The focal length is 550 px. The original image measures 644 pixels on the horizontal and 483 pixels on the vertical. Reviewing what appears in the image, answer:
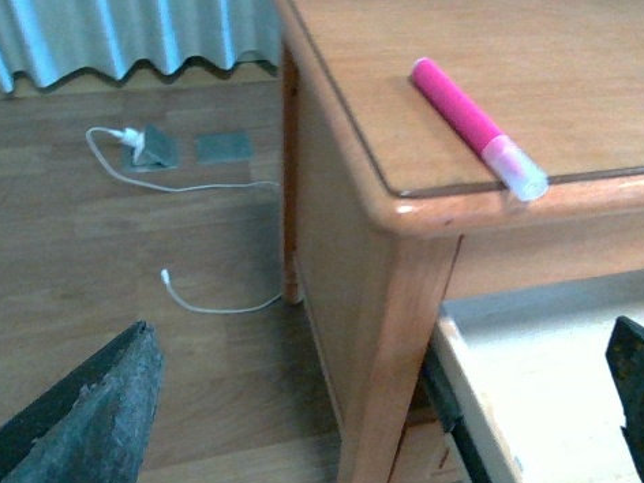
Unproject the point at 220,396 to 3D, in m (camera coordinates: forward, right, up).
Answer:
(0.767, -0.143, -0.218)

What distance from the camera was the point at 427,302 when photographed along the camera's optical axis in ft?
1.082

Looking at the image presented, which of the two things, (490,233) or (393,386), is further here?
(393,386)

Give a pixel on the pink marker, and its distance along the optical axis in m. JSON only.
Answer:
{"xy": [475, 124], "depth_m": 0.293}

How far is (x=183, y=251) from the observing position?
0.981 metres

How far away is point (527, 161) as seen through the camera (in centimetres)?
26.5

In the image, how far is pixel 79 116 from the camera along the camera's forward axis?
1310 mm

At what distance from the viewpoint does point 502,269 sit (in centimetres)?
32.8

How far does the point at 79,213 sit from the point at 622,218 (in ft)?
3.173

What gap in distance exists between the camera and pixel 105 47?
134.2 cm

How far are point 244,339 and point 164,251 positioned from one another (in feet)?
0.820

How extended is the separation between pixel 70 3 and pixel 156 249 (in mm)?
714

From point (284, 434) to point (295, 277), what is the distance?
0.239 m

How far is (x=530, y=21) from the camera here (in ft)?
1.542

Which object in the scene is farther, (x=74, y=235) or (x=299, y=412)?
(x=74, y=235)

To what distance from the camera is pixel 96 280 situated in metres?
0.920

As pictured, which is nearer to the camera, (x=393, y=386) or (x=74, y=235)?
(x=393, y=386)

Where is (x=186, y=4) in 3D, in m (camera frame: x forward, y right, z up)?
(1.359, -0.341, 0.595)
